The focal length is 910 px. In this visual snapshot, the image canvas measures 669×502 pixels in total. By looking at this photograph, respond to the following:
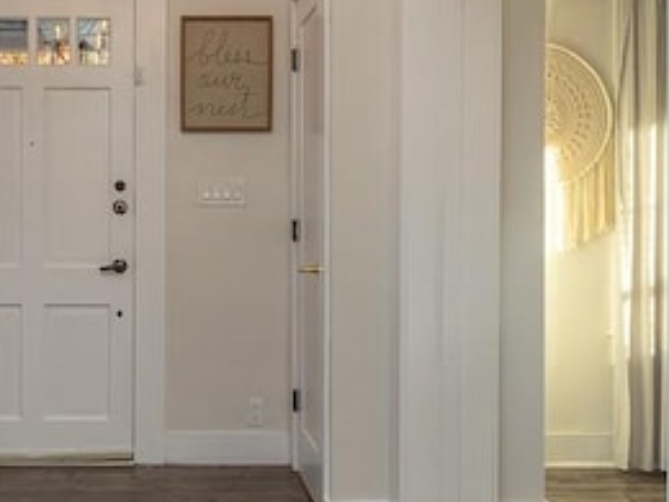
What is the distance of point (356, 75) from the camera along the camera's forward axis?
10.4 feet

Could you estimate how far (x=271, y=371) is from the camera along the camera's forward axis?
4079 millimetres

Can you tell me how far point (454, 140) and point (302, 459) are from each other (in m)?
1.51

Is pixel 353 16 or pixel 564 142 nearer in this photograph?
pixel 353 16

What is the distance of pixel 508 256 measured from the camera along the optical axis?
3283 mm

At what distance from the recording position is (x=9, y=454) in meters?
3.90

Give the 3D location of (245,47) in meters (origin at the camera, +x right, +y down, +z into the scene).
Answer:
(-0.40, -0.90, 3.98)

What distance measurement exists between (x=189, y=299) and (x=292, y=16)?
4.35ft

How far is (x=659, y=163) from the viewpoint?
4.10 meters

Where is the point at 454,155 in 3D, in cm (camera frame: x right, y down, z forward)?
(37, -31, 304)

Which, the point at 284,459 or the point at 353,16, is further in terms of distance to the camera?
the point at 284,459

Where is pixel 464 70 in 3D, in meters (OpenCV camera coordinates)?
(0.40, -0.58, 3.03)

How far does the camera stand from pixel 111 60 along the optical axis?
12.8ft

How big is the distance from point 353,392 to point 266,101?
1431 millimetres

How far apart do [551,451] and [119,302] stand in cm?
201

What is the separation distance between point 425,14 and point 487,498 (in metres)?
1.59

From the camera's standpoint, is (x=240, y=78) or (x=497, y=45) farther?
(x=240, y=78)

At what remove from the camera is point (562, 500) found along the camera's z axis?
3.82 m

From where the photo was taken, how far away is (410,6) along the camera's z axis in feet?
9.85

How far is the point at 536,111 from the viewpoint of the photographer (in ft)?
10.8

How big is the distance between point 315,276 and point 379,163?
57cm
